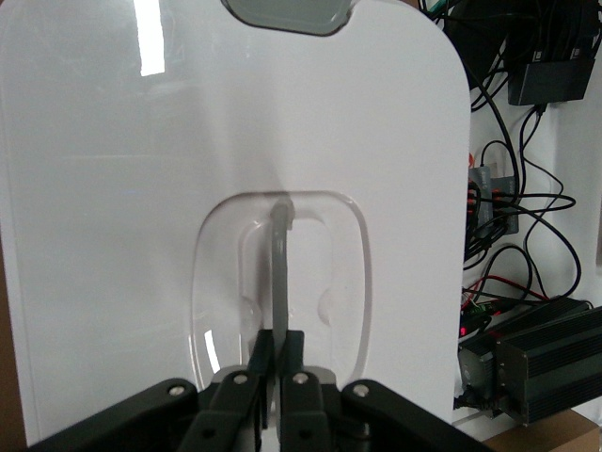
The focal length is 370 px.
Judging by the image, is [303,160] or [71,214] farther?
[303,160]

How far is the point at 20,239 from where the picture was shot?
0.524 ft

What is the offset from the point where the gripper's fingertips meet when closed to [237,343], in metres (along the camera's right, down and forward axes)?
(-0.026, -0.001, 0.034)

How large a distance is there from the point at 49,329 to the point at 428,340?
0.696ft

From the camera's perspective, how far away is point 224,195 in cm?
18.6

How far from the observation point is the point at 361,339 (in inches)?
8.71

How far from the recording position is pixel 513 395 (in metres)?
0.542

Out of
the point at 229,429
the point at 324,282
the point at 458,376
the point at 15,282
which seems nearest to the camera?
the point at 229,429

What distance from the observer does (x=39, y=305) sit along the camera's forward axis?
0.165 m

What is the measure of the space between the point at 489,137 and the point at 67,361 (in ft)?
2.044

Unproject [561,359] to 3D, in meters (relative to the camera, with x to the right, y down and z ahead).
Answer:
(0.380, 0.191, 0.533)

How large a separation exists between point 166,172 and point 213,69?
0.055m

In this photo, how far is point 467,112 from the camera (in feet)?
0.717

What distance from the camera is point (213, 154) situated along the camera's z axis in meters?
0.182

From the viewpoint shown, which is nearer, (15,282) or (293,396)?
(293,396)

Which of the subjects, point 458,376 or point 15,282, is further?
point 458,376

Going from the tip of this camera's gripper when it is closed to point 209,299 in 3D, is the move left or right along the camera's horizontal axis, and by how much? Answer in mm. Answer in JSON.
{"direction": "left", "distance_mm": 39}

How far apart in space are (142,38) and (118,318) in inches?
5.22

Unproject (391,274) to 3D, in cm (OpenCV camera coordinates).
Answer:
(5.3, 2.7, 22.1)

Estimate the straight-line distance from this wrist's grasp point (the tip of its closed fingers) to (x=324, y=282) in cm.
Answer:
6.1

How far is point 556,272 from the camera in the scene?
0.677 m

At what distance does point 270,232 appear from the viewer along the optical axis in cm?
19.6

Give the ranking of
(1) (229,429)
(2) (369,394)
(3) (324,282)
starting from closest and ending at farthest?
(1) (229,429), (2) (369,394), (3) (324,282)

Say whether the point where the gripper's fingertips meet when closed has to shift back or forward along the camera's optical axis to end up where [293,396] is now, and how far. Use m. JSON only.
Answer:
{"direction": "back", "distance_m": 0.058}

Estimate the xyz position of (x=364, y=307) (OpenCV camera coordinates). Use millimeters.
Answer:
(36, 47, 219)
